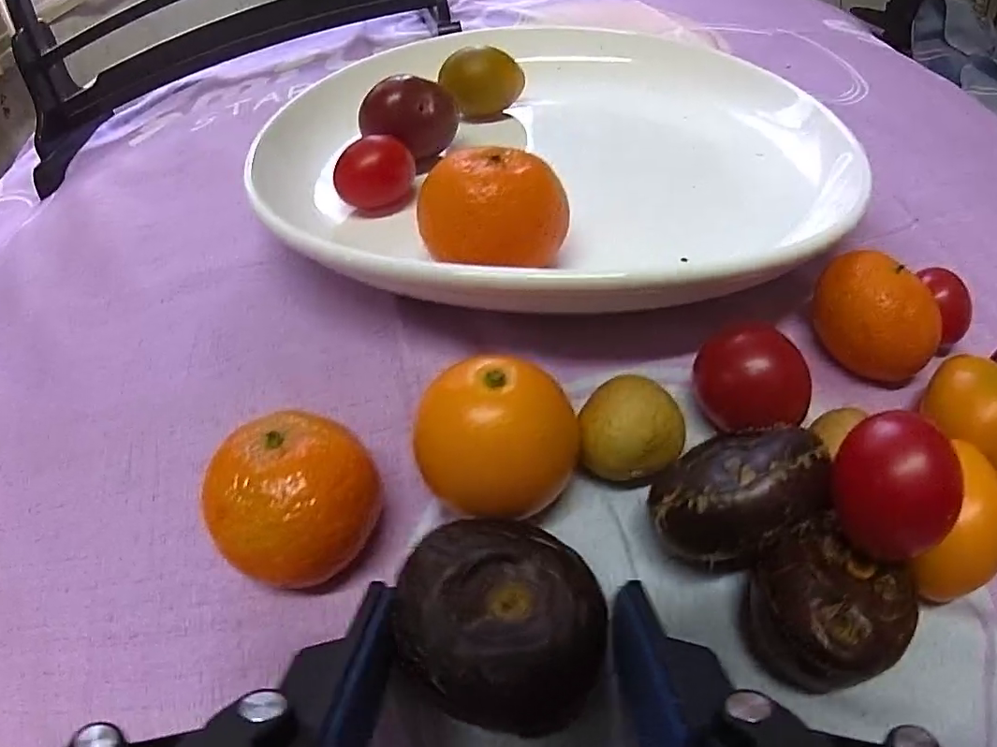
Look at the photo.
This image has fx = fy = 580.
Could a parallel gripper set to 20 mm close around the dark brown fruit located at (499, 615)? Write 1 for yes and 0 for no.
0
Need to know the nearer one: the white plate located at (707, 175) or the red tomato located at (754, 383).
red tomato
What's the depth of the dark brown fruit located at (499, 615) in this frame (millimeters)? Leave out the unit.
104
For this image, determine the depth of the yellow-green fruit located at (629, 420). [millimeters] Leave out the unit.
129
